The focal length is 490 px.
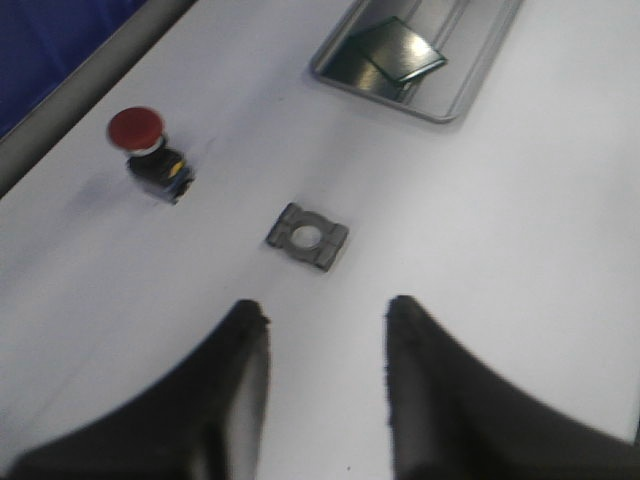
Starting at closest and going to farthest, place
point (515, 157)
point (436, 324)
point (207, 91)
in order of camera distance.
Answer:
point (436, 324), point (515, 157), point (207, 91)

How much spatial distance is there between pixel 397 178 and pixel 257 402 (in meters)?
0.31

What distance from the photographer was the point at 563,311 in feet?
1.12

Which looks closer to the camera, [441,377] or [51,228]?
[441,377]

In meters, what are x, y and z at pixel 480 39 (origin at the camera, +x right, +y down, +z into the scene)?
(0.155, -0.173, 0.480)

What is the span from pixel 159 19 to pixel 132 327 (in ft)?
1.04

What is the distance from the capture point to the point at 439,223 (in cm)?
38.0

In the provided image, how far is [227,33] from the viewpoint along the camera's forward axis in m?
0.50

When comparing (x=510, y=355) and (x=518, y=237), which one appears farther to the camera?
(x=518, y=237)

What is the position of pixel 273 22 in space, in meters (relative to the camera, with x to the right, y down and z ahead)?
(-0.049, -0.201, 0.508)

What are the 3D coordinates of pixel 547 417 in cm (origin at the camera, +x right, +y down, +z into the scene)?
(3.3, 2.9, 7.3)

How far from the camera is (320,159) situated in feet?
1.36

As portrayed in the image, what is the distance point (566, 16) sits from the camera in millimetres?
494

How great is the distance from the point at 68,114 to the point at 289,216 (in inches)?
9.06

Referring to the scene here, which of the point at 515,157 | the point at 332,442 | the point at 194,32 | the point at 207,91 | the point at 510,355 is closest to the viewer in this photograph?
the point at 332,442

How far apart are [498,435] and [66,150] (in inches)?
17.57

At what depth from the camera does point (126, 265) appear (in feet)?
1.22

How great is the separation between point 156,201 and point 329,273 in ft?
0.51

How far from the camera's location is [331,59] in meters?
0.47

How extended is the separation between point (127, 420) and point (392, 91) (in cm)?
41.6

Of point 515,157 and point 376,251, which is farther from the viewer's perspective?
point 515,157

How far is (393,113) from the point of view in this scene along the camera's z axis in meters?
0.44

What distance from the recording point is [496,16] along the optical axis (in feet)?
1.63
